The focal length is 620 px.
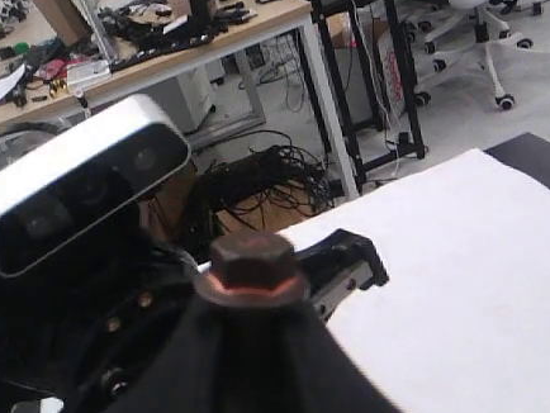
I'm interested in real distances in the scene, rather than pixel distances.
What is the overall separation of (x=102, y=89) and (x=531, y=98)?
5.277 feet

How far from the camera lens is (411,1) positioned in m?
2.684

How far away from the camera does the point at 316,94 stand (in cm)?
212.0

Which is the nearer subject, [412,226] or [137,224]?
[137,224]

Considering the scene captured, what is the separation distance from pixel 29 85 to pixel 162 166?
6.014ft

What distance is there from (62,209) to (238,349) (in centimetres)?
11.1

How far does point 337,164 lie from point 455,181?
52.20 inches

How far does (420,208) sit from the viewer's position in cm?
75.1

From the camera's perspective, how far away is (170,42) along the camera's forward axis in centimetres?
177.4

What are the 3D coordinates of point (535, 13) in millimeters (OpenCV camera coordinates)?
(1275, -949, 3058)

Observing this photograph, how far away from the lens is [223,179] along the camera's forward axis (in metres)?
2.148

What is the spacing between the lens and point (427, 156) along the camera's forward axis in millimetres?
2246

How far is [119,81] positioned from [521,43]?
182.1 centimetres

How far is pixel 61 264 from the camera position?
0.693ft

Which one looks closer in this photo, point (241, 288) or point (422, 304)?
point (241, 288)

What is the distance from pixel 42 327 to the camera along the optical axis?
22.5cm

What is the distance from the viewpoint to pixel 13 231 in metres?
0.189

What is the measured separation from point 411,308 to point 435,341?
0.049 metres

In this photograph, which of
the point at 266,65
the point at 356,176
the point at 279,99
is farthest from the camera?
the point at 266,65

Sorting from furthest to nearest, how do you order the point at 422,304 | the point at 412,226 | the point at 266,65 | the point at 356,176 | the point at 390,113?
the point at 266,65
the point at 390,113
the point at 356,176
the point at 412,226
the point at 422,304

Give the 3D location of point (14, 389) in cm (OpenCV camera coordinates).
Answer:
(-11.0, 7.7, 26.4)

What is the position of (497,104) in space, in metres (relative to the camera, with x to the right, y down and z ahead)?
(0.851, -0.393, 2.403)

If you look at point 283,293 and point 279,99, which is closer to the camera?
point 283,293
